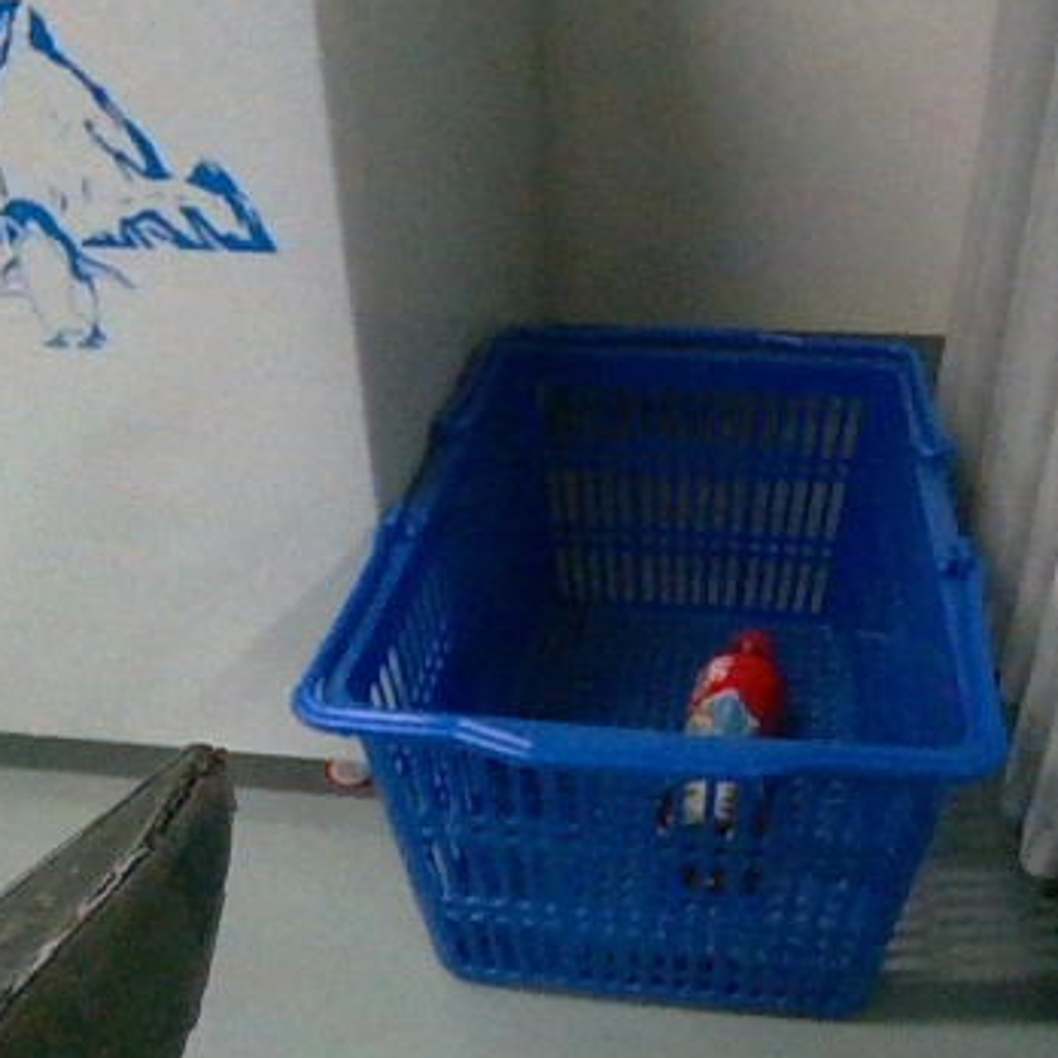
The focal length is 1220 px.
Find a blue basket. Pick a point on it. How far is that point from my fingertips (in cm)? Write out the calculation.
Where the fingertips would meet: at (713, 794), depth ≈ 10.0 cm
Blue basket: at (633, 494), depth ≈ 96.8 cm
Forward = object depth - fingertip depth = 96.8 - 10.0 = 86.8 cm
Right of the fingertips ≈ 0.5 cm
Down from the fingertips ≈ -4.5 cm
Straight-line distance = √(forward² + right² + down²) = √(86.8² + 0.5² + (-4.5)²) = 86.9 cm
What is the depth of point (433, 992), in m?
0.753
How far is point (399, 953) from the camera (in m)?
0.772
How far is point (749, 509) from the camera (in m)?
0.966
